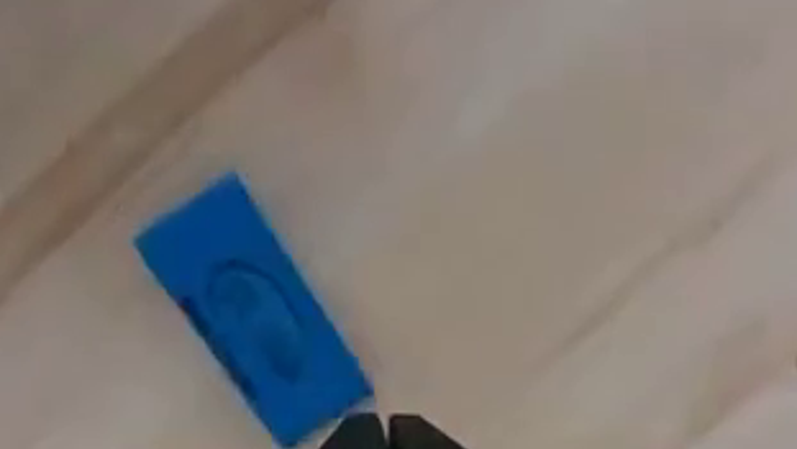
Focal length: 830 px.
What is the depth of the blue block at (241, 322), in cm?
14.1
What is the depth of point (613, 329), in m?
0.163
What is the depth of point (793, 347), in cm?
17.6
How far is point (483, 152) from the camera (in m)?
0.143
